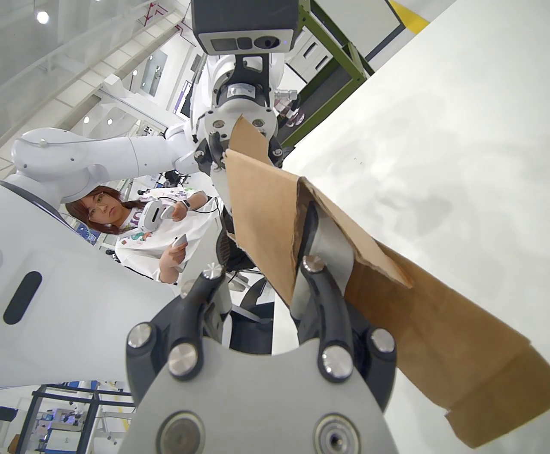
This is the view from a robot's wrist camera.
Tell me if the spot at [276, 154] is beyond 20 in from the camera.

No

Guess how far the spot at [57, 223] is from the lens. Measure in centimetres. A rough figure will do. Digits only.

31

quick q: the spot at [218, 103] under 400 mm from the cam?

Yes

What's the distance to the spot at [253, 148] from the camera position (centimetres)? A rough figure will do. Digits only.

18

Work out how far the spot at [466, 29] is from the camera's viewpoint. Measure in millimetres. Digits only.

279

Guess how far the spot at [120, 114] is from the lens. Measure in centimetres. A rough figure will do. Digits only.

495

